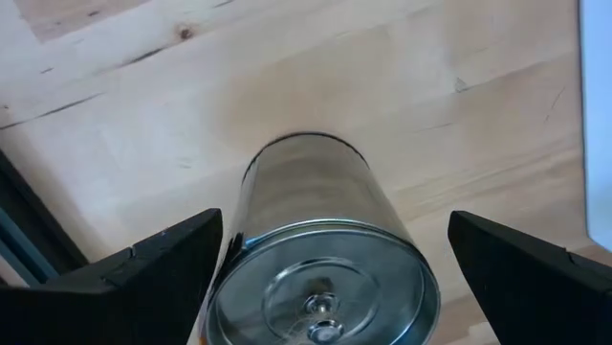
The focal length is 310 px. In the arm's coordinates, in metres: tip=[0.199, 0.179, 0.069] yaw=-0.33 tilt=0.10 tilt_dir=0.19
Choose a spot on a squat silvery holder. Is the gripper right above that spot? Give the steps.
Squat silvery holder: at (316, 259)
Going straight down, the gripper lands at: (336, 229)
Offset right in the image ≈ -0.010 m
Offset up in the image ≈ 0.001 m
Image right, in the arm's axes = (cos(yaw), sin(yaw)) = (cos(-0.33), sin(-0.33)) = (0.946, -0.324)
Image up, in the arm's axes = (-sin(yaw), cos(yaw)) = (0.324, 0.946)
Move = offset right × image right + offset up × image up = -0.010 × (0.946, -0.324) + 0.001 × (0.324, 0.946) = (-0.009, 0.004) m
New position = tip + move = (0.199, 0.179) + (-0.009, 0.004) = (0.190, 0.183) m
Length of the move = √((-0.009)² + 0.004²) = 0.010 m
Lined up (within 0.02 m)? 0.010 < 0.02, so yes
